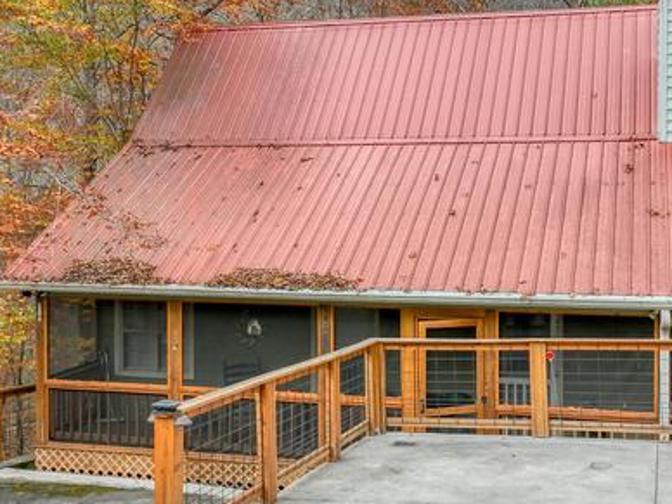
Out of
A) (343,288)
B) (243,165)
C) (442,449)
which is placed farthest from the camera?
(243,165)

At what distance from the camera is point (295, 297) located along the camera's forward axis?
32.0 ft

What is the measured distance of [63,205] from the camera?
13970 mm

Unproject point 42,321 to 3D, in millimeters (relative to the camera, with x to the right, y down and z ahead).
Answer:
(-3478, 811, 10989)

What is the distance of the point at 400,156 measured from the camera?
11369 mm

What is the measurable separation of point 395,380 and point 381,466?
293 centimetres

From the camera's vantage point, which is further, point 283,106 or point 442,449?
point 283,106

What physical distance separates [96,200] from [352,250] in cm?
344

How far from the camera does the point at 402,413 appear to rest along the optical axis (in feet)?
28.9

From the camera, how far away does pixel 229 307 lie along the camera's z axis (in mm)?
10440

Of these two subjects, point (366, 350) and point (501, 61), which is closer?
point (366, 350)

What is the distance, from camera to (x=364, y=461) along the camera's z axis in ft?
23.4

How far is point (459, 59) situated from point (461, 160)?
1914 mm

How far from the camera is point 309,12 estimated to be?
2095 centimetres

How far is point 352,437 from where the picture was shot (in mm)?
7932

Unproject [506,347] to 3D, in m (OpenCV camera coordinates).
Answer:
(1.47, 0.81, 7.96)

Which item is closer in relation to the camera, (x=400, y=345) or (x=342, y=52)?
(x=400, y=345)

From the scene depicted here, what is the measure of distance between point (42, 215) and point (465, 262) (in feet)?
23.7

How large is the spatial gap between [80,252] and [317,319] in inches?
118

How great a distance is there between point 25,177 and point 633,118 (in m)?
10.1

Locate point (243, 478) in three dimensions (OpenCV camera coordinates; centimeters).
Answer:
(-92, 224, 928)

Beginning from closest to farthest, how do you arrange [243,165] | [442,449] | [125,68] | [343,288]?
[442,449] → [343,288] → [243,165] → [125,68]

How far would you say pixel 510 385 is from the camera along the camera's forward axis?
9443mm
